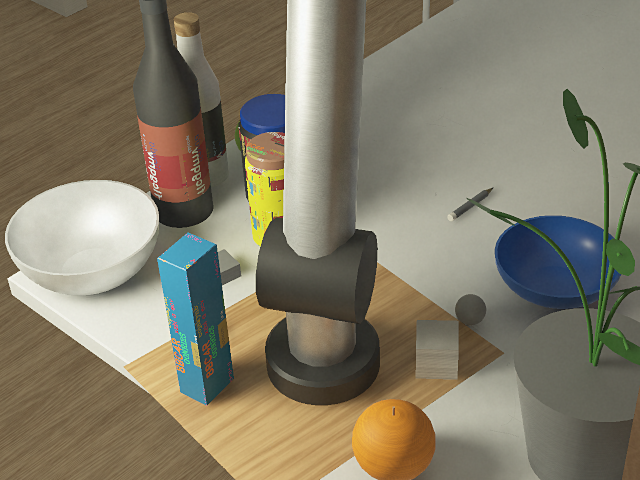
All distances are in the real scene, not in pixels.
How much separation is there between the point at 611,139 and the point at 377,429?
659 mm

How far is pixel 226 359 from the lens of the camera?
1.204 meters

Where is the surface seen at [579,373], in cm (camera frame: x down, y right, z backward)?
(12.0, 23.4, -103.8)

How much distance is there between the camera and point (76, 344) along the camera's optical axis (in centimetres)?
264.4

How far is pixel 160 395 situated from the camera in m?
1.218

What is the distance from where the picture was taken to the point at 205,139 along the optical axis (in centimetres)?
145.6

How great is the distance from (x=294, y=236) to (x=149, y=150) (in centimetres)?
33.7

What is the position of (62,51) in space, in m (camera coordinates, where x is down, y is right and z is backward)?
(-0.606, -0.828, -3.701)

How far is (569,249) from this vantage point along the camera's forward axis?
1354 millimetres

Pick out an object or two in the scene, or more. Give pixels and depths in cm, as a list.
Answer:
- pen (468, 205): 143.6 cm
- block (437, 349): 119.2 cm

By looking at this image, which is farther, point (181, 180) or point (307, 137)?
point (181, 180)

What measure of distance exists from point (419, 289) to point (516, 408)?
207 millimetres

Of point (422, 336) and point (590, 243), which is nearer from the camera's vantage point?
point (422, 336)

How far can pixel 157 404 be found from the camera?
2488 mm

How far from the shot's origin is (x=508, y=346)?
125.3cm

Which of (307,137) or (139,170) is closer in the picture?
(307,137)

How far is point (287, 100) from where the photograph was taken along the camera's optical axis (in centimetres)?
107.1

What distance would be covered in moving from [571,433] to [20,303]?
1982 mm
